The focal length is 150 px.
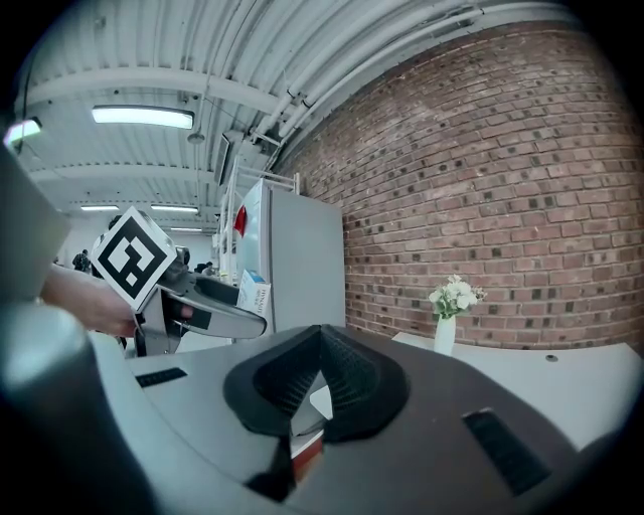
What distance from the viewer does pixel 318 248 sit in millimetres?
838

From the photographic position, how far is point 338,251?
0.95m

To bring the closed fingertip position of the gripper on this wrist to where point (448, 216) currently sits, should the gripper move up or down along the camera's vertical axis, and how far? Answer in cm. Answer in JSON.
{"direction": "up", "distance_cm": 22.4}

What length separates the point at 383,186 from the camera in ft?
2.71

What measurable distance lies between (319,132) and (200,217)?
4.30m

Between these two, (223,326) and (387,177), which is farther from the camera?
(387,177)

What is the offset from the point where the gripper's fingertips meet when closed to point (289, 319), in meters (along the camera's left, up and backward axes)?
(0.149, -0.259, -0.579)

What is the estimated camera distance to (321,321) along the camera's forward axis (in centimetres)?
82.6

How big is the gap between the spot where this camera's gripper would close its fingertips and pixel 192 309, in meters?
0.11

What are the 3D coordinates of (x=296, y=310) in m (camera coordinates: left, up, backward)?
(0.126, -0.277, -0.716)

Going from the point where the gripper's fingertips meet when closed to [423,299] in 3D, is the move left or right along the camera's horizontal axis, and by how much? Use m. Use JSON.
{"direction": "right", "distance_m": 0.509}

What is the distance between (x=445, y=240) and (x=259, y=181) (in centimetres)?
89.9

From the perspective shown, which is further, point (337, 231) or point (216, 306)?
point (337, 231)

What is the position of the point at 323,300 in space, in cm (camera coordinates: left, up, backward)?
(-0.8, -26.3, -84.5)

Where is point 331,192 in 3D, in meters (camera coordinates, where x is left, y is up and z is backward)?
(-0.077, 0.493, -1.175)

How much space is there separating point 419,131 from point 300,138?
1.46 metres

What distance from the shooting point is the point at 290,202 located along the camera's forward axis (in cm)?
72.6

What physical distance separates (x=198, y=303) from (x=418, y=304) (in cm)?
85.0

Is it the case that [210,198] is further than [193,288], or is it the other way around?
[210,198]

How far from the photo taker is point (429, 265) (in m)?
0.65

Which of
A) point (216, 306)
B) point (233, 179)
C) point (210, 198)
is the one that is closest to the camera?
point (216, 306)

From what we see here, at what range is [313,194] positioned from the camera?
136.2 centimetres

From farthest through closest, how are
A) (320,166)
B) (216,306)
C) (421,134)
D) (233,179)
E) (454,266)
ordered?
1. (320,166)
2. (233,179)
3. (421,134)
4. (454,266)
5. (216,306)

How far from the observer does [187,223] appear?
3.55 meters

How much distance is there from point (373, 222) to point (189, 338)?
304.7 centimetres

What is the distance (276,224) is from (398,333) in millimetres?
844

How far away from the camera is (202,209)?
3754 millimetres
